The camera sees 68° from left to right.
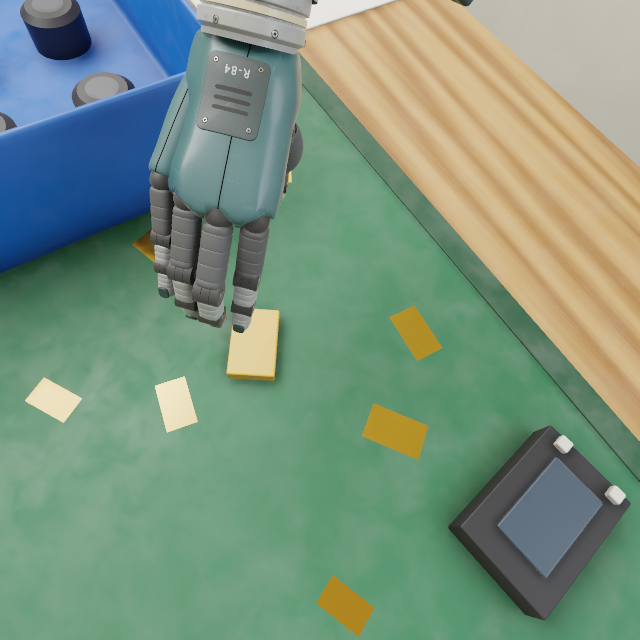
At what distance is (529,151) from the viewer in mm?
626

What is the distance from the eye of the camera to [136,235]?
507 mm

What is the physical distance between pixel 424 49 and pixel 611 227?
1.204ft

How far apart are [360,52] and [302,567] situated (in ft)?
2.156

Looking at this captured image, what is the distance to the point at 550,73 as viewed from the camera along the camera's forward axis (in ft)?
3.948

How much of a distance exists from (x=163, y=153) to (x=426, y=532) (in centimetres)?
36.2

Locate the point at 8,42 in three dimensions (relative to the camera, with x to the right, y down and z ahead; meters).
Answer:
(-0.395, -0.352, 0.599)

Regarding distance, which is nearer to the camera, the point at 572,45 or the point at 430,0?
the point at 430,0

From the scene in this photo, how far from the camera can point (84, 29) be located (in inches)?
23.25

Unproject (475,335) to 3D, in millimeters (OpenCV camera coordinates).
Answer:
(163, 16, 497)

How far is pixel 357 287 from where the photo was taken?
0.507m

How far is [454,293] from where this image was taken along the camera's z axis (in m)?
0.516

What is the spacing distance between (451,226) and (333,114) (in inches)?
8.43

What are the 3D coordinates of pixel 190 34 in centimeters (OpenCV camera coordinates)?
(-13.0, -28.6, 47.3)

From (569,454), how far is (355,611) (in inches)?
9.02

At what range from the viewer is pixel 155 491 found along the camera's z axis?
40.3 centimetres

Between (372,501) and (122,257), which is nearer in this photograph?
(372,501)

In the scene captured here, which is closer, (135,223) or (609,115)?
(135,223)

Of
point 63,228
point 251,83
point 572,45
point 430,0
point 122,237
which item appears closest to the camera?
point 251,83

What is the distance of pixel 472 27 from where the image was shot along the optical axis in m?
0.727

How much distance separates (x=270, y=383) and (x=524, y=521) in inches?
9.78

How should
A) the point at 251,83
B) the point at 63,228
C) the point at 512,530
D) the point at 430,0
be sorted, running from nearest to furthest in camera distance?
the point at 251,83 → the point at 512,530 → the point at 63,228 → the point at 430,0

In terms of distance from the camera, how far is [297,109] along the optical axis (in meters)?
0.268
